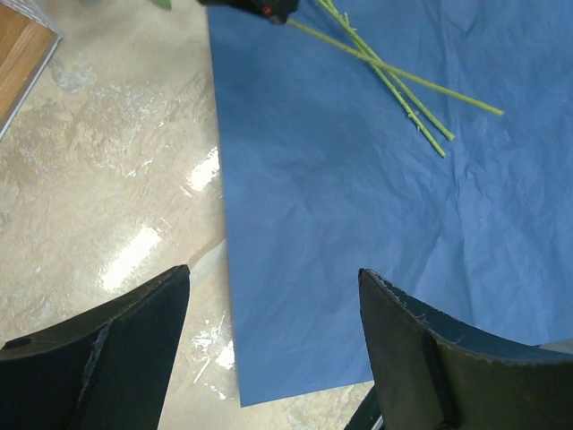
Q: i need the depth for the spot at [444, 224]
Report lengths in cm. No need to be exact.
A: approximately 39 centimeters
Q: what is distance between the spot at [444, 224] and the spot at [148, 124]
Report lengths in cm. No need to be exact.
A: approximately 33 centimeters
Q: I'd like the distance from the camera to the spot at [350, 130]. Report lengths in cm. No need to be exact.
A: approximately 37 centimeters
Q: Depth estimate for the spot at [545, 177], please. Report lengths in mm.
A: approximately 424 millimeters
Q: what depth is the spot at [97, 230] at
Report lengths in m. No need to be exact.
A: approximately 0.31 meters
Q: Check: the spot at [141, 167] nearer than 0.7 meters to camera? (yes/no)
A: yes
